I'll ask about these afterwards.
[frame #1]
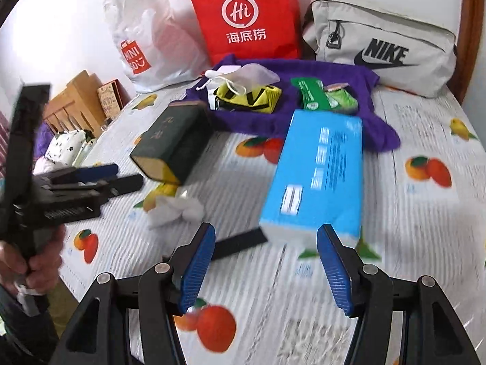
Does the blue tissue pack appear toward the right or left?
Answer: Right
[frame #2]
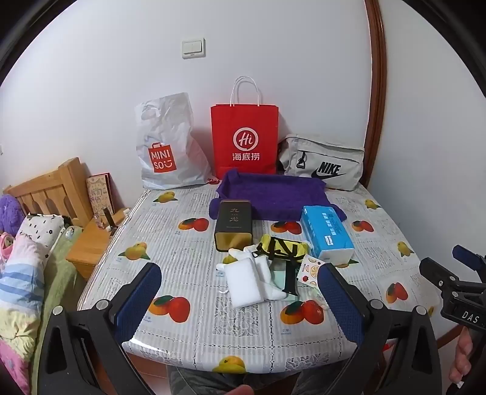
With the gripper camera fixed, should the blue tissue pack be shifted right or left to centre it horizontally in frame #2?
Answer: Left
